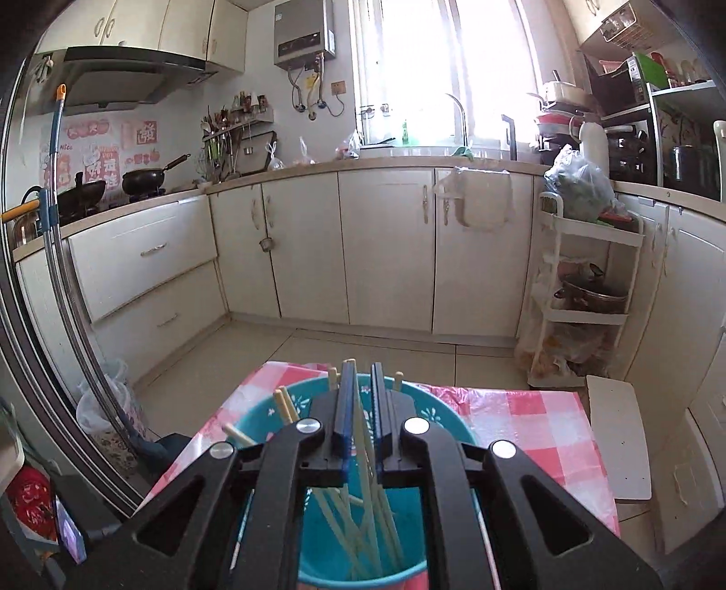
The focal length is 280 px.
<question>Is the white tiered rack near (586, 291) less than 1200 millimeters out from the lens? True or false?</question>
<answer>true</answer>
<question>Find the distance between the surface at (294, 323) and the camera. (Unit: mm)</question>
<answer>about 1373 millimeters</answer>
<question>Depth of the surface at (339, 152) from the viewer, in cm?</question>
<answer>about 124.1 centimeters</answer>
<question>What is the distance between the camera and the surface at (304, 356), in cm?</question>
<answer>about 118.9 centimeters</answer>
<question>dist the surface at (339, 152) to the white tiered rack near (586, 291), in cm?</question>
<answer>about 122.3 centimeters</answer>
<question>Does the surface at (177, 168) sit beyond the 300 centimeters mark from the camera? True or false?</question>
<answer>false</answer>
